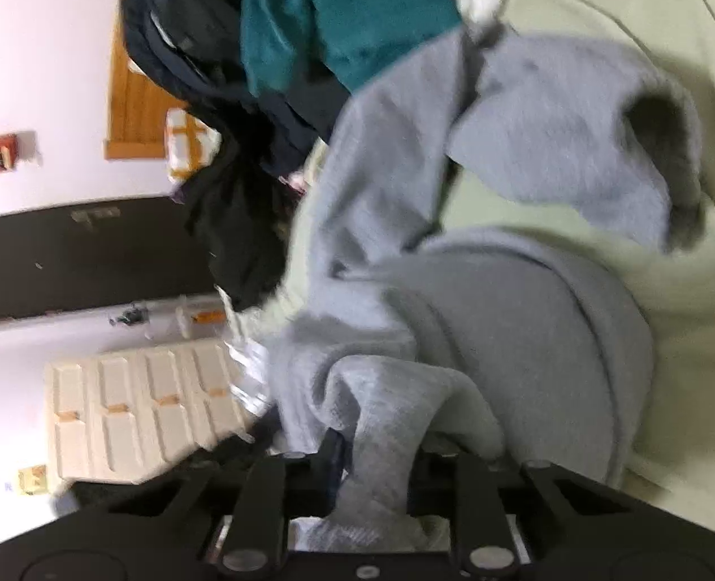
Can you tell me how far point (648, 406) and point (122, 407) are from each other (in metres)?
2.078

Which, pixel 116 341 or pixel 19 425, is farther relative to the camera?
pixel 116 341

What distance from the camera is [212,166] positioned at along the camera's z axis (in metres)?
0.718

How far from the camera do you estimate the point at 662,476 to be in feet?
0.651

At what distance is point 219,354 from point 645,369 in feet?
7.122

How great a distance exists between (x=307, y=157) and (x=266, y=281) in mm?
265

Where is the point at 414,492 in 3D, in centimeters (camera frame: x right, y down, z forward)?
(1.2, 4.3, 8.4)

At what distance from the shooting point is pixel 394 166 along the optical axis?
0.373 meters

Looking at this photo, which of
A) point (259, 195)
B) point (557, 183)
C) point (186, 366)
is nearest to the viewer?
point (557, 183)

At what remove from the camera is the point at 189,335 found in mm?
2267

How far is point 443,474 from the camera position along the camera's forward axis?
0.090 metres

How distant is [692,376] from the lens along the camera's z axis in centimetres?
18.9

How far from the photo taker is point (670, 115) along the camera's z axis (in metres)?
0.158

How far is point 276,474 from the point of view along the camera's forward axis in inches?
3.17

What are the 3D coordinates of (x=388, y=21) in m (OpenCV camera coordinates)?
(0.026, -0.260, 0.346)

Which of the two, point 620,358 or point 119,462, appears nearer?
point 620,358

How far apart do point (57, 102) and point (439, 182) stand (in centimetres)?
176.2

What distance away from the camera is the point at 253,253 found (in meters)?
0.760

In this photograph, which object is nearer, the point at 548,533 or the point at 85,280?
the point at 548,533

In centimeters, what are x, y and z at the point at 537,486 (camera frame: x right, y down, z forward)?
(3.6, 3.8, 7.2)

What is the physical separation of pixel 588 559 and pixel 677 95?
0.204 m

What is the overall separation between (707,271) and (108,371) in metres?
2.280

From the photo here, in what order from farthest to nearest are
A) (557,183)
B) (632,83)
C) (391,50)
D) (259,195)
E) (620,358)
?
(259,195) > (391,50) > (557,183) > (620,358) > (632,83)
